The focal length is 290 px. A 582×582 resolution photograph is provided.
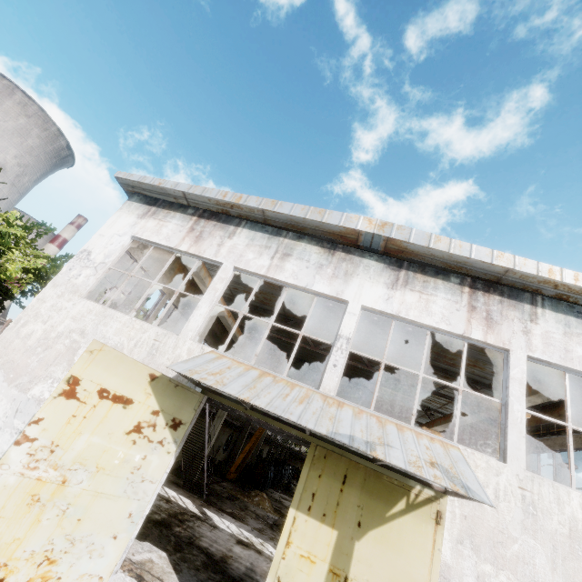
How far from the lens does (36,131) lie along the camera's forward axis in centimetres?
6284

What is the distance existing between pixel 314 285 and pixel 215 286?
2.99 metres

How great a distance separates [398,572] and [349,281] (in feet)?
20.7

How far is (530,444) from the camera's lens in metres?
13.2

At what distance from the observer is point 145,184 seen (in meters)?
10.7

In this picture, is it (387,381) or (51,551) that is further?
(387,381)

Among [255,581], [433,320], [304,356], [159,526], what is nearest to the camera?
[433,320]

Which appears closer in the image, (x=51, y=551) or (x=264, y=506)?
(x=51, y=551)

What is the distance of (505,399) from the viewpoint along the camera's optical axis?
22.3ft

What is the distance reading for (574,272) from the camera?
750 centimetres

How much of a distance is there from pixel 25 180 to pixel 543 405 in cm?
9217

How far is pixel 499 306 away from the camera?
784 cm

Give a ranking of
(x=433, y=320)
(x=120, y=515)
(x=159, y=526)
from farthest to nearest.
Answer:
(x=159, y=526) → (x=433, y=320) → (x=120, y=515)

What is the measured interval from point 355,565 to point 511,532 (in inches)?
119

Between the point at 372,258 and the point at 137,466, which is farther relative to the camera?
the point at 372,258

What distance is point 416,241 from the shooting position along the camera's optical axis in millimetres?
8367

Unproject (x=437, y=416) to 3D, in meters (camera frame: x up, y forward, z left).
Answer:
(-8.80, 20.48, -10.34)

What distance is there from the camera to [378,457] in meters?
4.83

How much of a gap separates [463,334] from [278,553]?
21.0ft

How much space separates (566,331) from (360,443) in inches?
252

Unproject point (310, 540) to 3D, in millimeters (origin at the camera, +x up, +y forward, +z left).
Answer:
(-4812, 5609, -377)

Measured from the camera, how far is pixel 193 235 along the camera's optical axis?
9961mm

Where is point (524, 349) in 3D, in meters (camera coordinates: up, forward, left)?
(-1.45, 7.20, -5.77)
